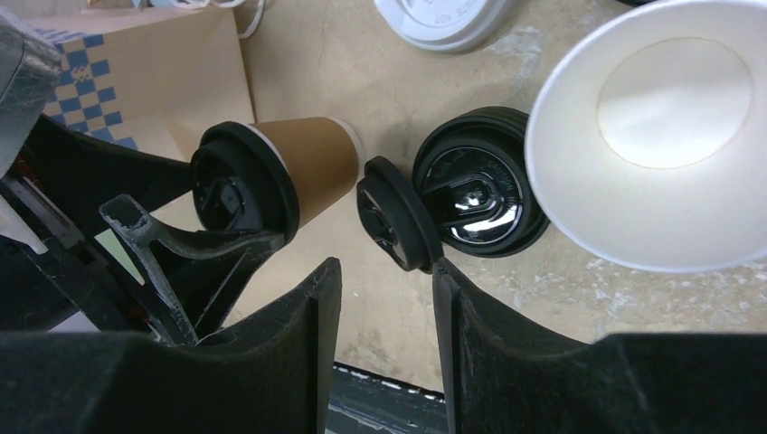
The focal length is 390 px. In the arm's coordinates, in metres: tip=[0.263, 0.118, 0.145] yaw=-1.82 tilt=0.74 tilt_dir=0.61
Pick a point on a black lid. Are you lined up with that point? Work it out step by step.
Black lid: pixel (243, 190)
Spot straight below the gripper: (485, 190)
Gap right in the image ≈ -0.121 m
Gap up in the image ≈ -0.003 m
Image right, in the arm's axes = (cos(yaw), sin(yaw)) = (cos(-1.82), sin(-1.82)) = (-0.247, -0.969)
Image up, in the arm's axes = (-sin(yaw), cos(yaw)) = (0.969, -0.247)
Move = gap right * image right + gap up * image up = -0.121 * (-0.247, -0.969) + (-0.003) * (0.969, -0.247) = (0.027, 0.118) m
New position = tip + move = (0.263, 0.118) + (0.027, 0.118) = (0.290, 0.236) m
Distance to move = sqrt(0.027^2 + 0.118^2) = 0.121 m
Lined up (within 0.02 m)? 0.121 >= 0.02, so no
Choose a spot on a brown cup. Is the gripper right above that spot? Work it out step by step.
Brown cup: pixel (315, 145)
Spot straight below the gripper: (485, 190)
Gap right in the image ≈ -0.115 m
Gap up in the image ≈ 0.013 m
Image right, in the arm's axes = (cos(yaw), sin(yaw)) = (cos(-1.82), sin(-1.82)) = (-0.247, -0.969)
Image up, in the arm's axes = (-sin(yaw), cos(yaw)) = (0.969, -0.247)
Move = gap right * image right + gap up * image up = -0.115 * (-0.247, -0.969) + 0.013 * (0.969, -0.247) = (0.041, 0.108) m
New position = tip + move = (0.263, 0.118) + (0.041, 0.108) = (0.304, 0.226) m
Distance to move = sqrt(0.041^2 + 0.108^2) = 0.116 m
Lined up (within 0.02 m)? 0.116 >= 0.02, so no
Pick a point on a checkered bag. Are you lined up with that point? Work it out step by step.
Checkered bag: pixel (153, 83)
Spot straight below the gripper: (485, 190)
Gap right in the image ≈ -0.260 m
Gap up in the image ≈ 0.047 m
Image right, in the arm's axes = (cos(yaw), sin(yaw)) = (cos(-1.82), sin(-1.82)) = (-0.247, -0.969)
Image up, in the arm's axes = (-sin(yaw), cos(yaw)) = (0.969, -0.247)
Move = gap right * image right + gap up * image up = -0.260 * (-0.247, -0.969) + 0.047 * (0.969, -0.247) = (0.110, 0.240) m
New position = tip + move = (0.263, 0.118) + (0.110, 0.240) = (0.373, 0.358) m
Distance to move = sqrt(0.110^2 + 0.240^2) = 0.264 m
Lined up (within 0.02 m)? 0.264 >= 0.02, so no
